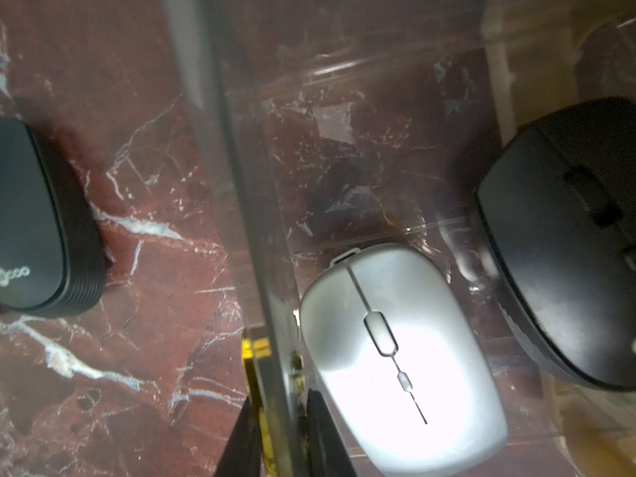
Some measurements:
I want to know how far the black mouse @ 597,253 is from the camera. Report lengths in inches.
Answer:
4 in.
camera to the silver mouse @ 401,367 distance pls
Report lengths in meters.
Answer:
0.11 m.
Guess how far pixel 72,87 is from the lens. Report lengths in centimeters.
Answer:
12 cm.
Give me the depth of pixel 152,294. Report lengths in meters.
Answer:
0.15 m.
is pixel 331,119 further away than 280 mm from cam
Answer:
Nope.
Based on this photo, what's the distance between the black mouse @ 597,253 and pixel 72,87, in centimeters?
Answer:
22 cm.
